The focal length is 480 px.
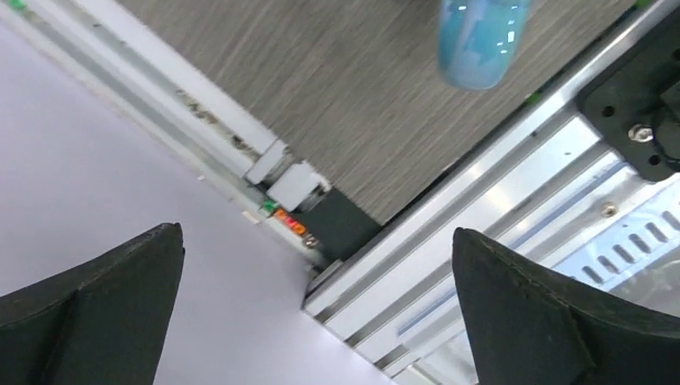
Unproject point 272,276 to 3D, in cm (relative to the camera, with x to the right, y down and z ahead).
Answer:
(-4.8, 5.9, 33.9)

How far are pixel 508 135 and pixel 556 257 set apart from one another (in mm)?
88

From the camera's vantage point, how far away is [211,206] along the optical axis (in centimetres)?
33.0

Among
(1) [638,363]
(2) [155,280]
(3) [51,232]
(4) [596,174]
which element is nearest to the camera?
(1) [638,363]

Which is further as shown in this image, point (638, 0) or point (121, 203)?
point (121, 203)

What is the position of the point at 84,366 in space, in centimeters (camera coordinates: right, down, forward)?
(-4.9, 3.3, 8.9)

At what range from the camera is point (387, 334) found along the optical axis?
13.50 inches

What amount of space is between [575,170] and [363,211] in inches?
5.01

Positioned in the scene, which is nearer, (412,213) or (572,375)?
(572,375)

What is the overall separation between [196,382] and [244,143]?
144mm

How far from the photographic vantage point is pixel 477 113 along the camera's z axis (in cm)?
26.9

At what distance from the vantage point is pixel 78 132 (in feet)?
0.944

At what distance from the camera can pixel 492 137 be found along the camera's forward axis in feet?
0.901

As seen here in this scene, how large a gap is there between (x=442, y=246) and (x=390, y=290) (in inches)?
1.90

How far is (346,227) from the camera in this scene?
32.1cm

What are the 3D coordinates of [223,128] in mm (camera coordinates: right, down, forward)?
(-75, -41, 303)

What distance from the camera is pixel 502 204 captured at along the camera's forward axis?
289mm

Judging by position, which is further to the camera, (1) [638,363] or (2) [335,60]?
(2) [335,60]

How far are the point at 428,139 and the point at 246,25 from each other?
0.398 ft

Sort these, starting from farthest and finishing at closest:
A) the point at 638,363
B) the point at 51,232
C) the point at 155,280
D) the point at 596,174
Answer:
the point at 596,174 > the point at 51,232 > the point at 155,280 > the point at 638,363

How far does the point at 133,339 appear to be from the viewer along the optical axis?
11.2 centimetres

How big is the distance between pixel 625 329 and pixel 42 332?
0.089 metres

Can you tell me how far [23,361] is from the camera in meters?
0.071
